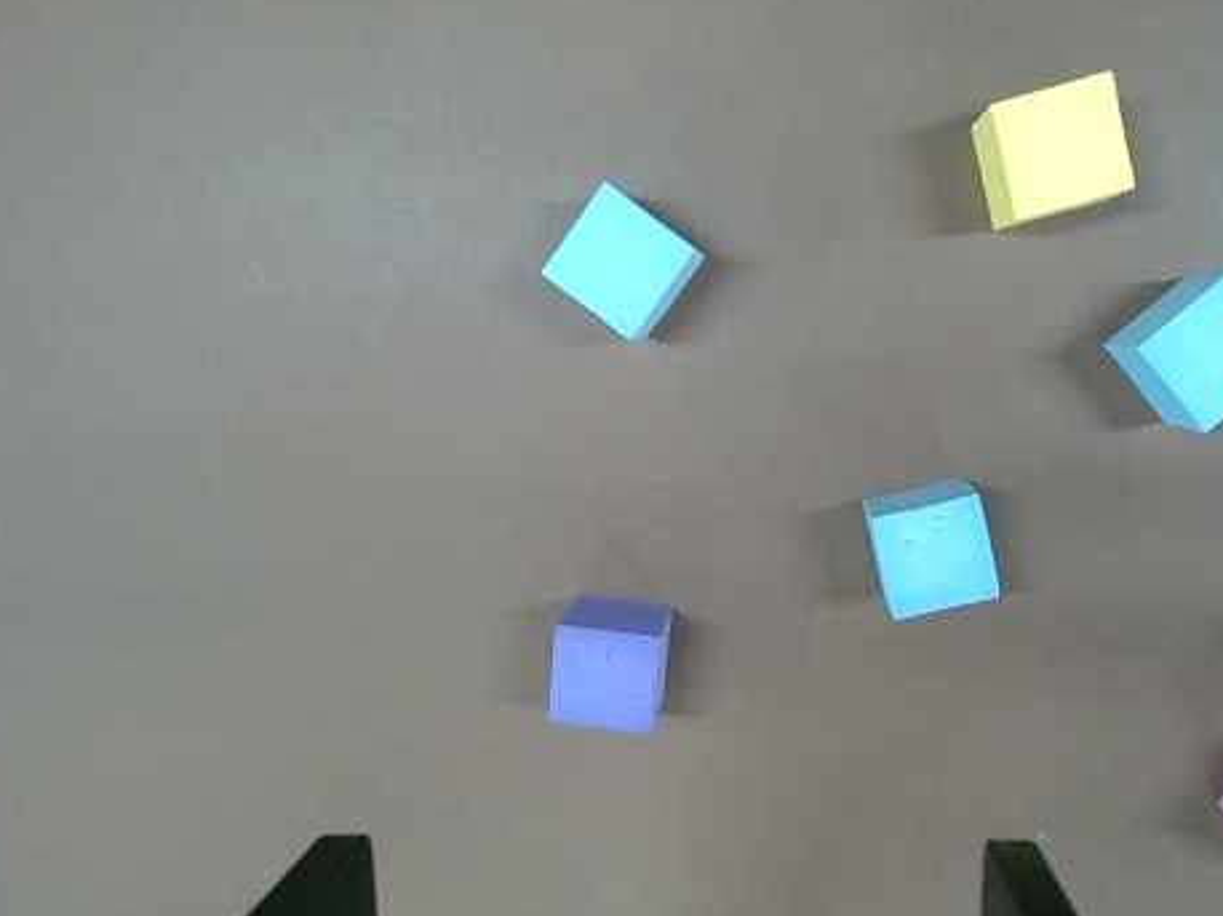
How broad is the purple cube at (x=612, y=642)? Just about 6.4 cm.
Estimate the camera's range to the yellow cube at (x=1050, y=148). Somewhere near 52.5 cm.
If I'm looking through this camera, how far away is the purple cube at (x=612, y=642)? Maybe 58.6 cm.
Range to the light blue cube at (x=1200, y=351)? The depth is 54.0 cm.
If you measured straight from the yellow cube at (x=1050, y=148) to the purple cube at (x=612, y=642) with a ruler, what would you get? Roughly 35.2 cm.
